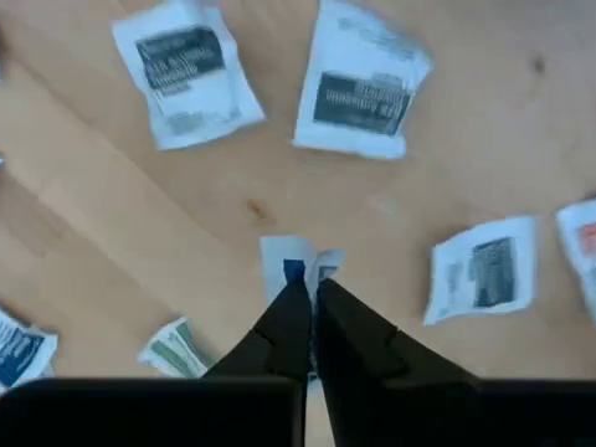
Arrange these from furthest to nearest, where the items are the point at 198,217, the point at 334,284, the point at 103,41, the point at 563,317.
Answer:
1. the point at 563,317
2. the point at 198,217
3. the point at 103,41
4. the point at 334,284

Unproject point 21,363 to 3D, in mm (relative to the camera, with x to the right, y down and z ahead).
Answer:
(-156, 79, 213)

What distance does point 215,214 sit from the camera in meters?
0.187

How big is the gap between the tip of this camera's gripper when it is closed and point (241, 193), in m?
0.086

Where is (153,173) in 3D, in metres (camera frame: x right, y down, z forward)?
(-0.066, -0.023, 0.179)

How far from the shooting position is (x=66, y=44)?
158 mm

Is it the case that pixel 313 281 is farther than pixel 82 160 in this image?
No

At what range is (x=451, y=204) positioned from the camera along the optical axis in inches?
7.41

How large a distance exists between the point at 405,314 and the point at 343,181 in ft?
0.258

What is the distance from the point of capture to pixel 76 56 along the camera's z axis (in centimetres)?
16.0

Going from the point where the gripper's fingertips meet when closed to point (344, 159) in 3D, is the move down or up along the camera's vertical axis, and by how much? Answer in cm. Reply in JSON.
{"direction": "up", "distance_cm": 4.8}

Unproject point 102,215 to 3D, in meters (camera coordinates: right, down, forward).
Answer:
(-0.094, -0.004, 0.186)

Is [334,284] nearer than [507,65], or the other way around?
[334,284]

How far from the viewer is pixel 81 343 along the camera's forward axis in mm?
214

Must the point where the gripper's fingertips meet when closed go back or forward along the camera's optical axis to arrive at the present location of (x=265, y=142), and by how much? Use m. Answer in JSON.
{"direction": "forward", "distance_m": 0.066}

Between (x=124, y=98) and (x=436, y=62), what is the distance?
0.425 ft

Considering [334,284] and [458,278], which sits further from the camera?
[458,278]

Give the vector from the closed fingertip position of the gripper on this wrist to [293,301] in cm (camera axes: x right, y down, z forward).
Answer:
(-0.4, -0.3, -2.1)

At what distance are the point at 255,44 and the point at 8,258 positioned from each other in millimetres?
162

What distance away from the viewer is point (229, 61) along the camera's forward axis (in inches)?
6.04

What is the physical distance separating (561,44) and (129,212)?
0.641 feet

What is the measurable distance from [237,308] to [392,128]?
0.115 metres

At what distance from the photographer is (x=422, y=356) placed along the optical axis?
65mm

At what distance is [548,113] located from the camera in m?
0.174

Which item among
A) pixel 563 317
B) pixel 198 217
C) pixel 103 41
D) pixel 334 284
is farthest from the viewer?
pixel 563 317

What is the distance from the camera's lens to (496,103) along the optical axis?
17.2 cm

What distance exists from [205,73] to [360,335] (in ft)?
0.411
